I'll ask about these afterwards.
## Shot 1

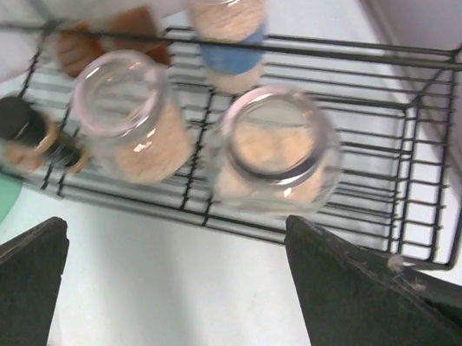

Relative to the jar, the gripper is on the right.
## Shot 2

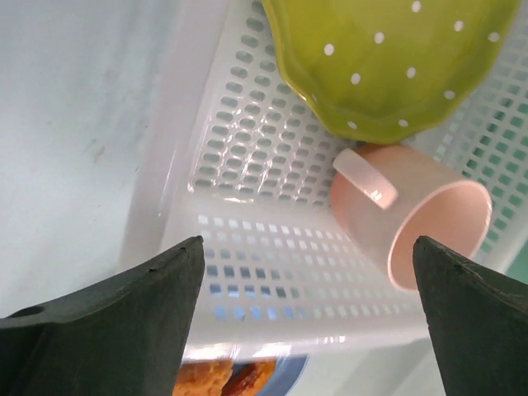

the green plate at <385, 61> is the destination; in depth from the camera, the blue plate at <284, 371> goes closer
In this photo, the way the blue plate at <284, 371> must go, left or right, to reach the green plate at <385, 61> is right.
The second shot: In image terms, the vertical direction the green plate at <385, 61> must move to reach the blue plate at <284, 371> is down.
